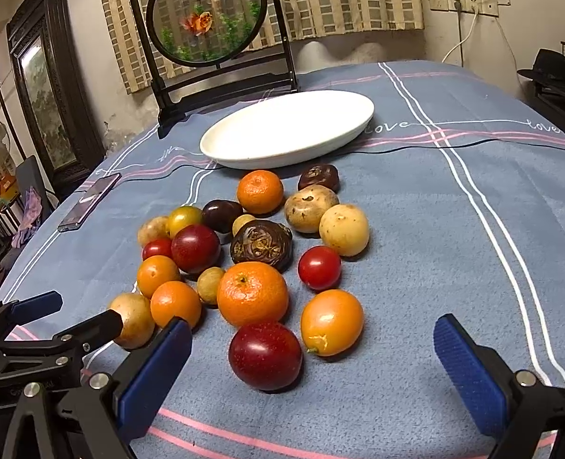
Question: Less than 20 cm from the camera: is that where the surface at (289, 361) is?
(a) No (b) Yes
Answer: (b)

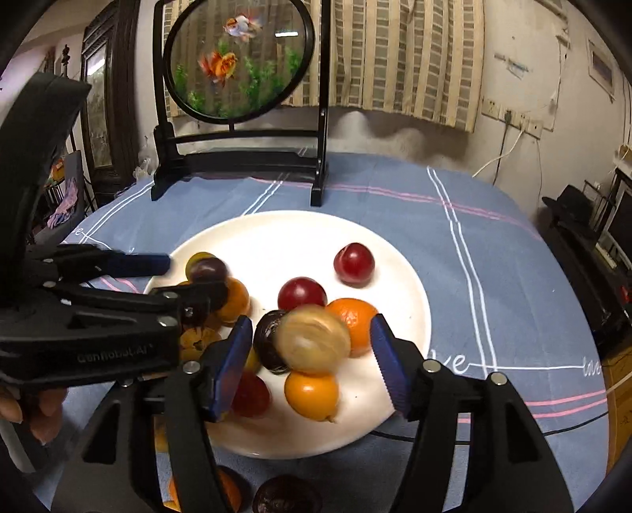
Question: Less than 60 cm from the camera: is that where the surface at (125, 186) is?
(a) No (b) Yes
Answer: (a)

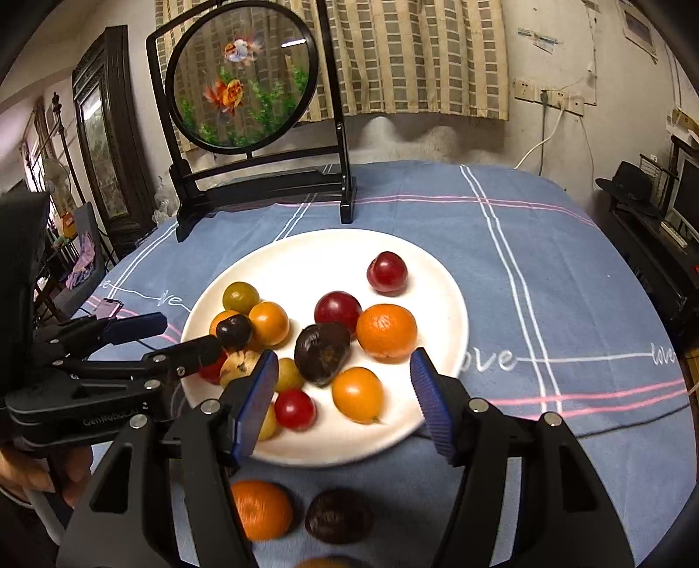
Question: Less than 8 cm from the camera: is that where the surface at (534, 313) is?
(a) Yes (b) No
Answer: (b)

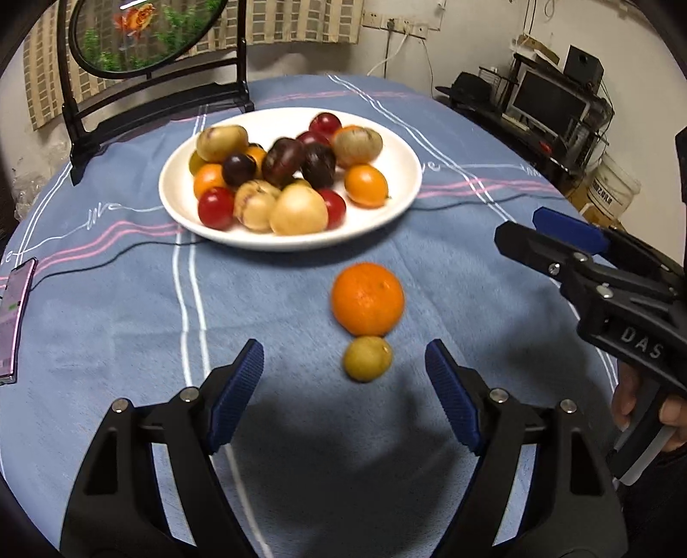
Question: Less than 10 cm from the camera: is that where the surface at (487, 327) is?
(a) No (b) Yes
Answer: (a)

